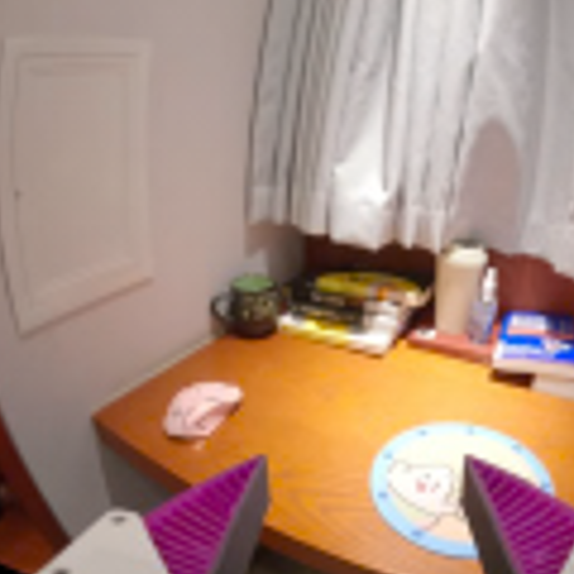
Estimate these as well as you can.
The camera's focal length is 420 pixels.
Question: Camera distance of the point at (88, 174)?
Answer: 48.8 cm

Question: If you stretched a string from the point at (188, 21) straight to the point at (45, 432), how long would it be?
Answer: 63.4 cm

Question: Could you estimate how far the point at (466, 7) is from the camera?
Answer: 49.6 cm

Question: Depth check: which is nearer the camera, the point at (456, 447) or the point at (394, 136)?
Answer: the point at (456, 447)

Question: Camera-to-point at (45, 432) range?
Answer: 48.1 cm

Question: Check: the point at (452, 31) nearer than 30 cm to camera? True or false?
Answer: false

